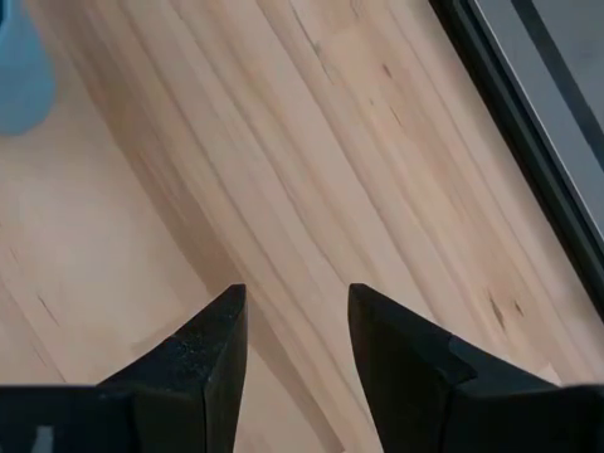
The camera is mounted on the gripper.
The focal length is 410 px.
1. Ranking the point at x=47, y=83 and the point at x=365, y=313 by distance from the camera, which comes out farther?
The point at x=47, y=83 is the more distant one.
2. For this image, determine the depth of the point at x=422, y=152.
Maybe 34.2 centimetres.
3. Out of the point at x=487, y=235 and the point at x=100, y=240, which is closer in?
The point at x=100, y=240 is nearer.
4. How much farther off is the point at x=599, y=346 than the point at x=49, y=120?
Approximately 10.9 centimetres.
